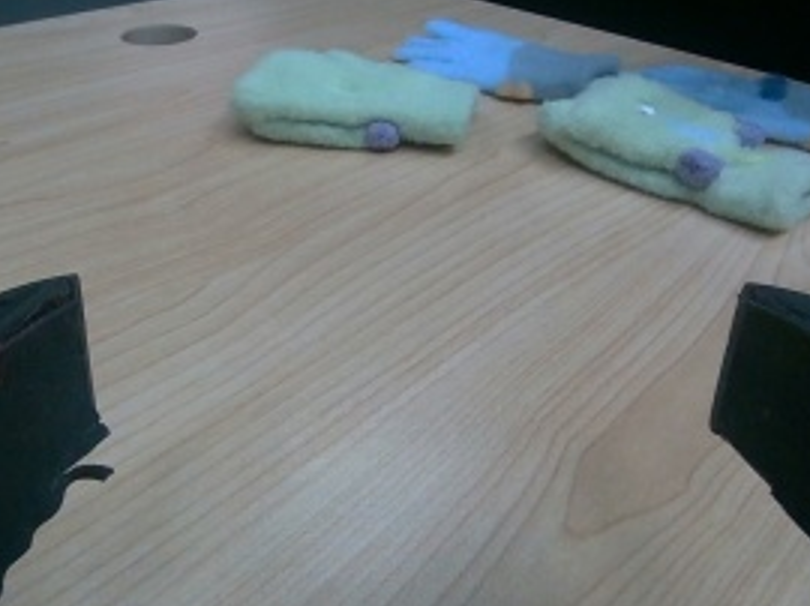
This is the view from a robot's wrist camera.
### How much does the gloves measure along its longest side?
I'd put the gloves at 10.6 centimetres.

